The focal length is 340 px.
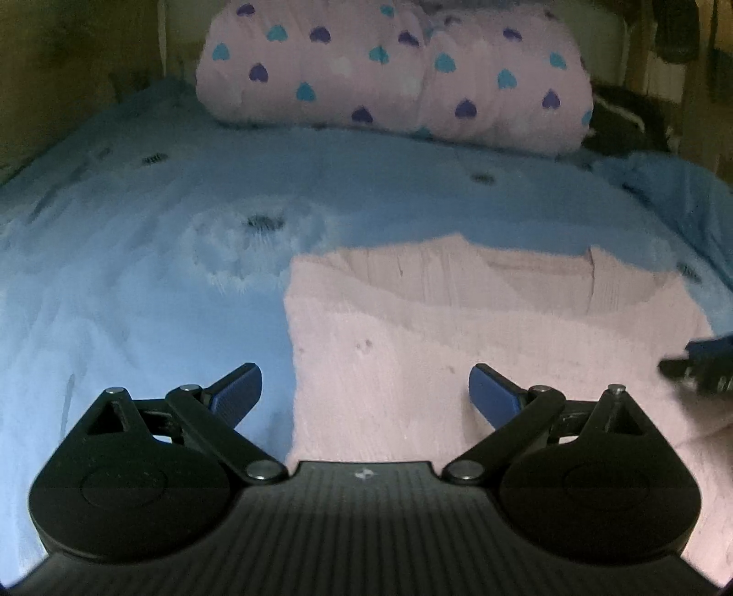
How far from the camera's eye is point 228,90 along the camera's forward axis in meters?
0.585

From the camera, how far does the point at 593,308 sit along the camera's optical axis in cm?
26.9

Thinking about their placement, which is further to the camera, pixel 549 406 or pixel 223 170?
pixel 223 170

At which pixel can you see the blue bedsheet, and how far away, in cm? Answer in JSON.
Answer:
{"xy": [161, 275], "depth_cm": 27.4}

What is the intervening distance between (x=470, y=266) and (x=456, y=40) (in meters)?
0.514

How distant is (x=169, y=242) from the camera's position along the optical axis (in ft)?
1.028

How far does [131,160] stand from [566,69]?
2.937 ft

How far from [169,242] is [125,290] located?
78 mm

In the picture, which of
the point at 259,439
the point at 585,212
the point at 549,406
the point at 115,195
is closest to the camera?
the point at 549,406

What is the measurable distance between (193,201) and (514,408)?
41.9cm

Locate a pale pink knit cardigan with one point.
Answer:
(481, 339)

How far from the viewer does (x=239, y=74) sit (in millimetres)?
559

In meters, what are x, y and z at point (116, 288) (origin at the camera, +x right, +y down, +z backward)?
(-0.233, 0.000, -0.257)

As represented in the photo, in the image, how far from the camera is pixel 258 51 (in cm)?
53.1

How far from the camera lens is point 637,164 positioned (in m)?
0.582

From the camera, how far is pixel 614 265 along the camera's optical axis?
315 millimetres

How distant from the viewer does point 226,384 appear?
0.112m

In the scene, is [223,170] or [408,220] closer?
[408,220]

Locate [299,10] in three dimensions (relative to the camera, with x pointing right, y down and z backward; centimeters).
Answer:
(-13.6, -56.1, -51.4)
